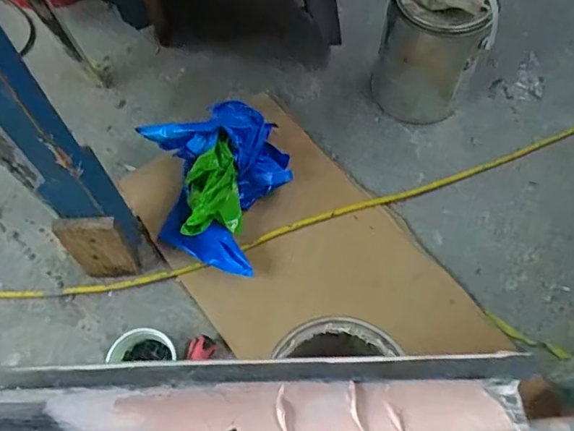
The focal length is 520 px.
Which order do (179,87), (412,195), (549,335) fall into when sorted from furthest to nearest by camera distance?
(179,87)
(412,195)
(549,335)

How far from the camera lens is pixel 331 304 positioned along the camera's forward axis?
78.9cm

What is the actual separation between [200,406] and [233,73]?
83.7cm

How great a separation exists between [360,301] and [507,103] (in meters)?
0.472

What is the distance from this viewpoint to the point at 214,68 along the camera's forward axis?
1006 mm

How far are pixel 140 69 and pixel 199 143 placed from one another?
30.7 centimetres

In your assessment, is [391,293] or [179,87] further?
[179,87]

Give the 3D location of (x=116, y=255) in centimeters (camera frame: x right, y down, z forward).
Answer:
(-24.5, 5.7, 74.7)

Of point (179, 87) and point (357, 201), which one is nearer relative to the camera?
point (357, 201)

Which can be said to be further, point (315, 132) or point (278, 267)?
point (315, 132)

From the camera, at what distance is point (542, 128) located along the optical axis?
923mm

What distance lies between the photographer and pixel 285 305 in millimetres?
792

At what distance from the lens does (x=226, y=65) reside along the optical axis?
39.65 inches

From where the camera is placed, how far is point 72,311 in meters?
0.791

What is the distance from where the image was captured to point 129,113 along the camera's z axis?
38.41 inches

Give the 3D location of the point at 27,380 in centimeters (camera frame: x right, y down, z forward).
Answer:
(-11.3, 7.2, 22.8)

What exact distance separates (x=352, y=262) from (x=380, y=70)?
13.75 inches

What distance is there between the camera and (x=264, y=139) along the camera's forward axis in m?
0.838

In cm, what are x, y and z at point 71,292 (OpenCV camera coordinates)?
(-33.2, 11.8, 80.2)

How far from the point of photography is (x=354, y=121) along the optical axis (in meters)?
0.944

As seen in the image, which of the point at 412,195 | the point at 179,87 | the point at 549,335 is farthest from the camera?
the point at 179,87

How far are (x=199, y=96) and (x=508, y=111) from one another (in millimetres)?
570

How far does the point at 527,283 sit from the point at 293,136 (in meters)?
0.444
